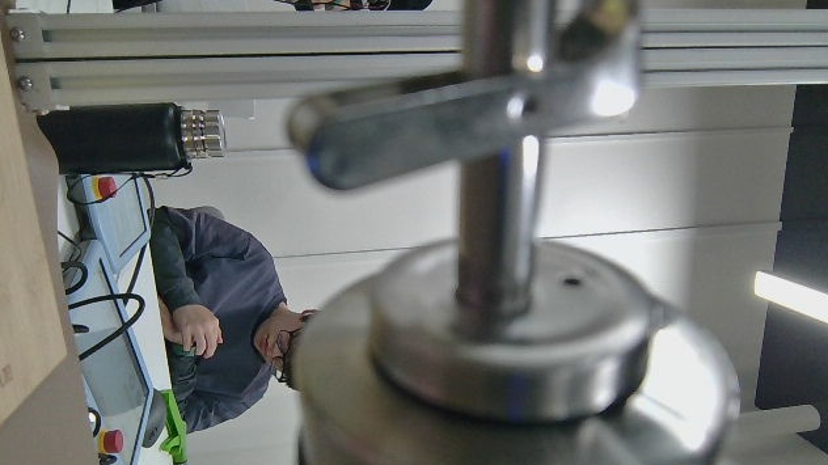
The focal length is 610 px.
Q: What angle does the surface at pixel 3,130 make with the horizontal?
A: Roughly 0°.
